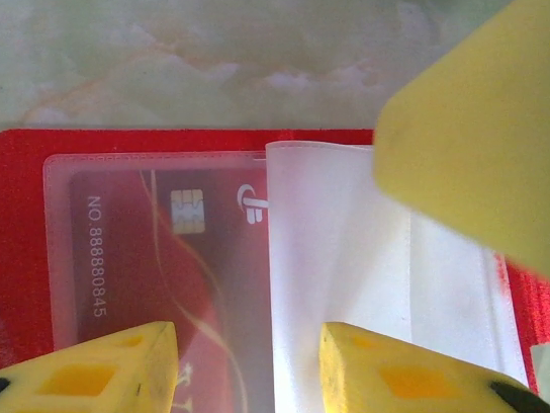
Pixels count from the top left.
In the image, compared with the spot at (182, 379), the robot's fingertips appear higher.
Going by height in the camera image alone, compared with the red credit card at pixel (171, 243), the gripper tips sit lower.
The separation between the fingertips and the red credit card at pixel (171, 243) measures 0.026 meters.
